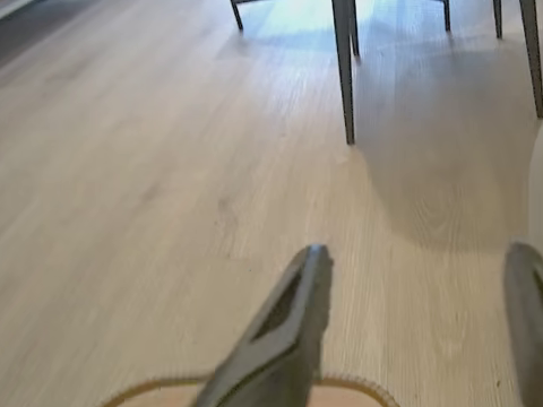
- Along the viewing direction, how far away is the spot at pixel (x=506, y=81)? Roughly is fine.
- 1.2 meters
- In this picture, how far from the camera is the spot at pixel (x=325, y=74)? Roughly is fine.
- 1.4 meters
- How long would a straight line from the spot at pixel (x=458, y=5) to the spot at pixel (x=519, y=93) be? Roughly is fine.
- 0.6 meters
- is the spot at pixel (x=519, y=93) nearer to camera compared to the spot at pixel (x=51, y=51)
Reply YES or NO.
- YES
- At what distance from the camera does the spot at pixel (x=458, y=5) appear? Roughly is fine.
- 1.6 meters
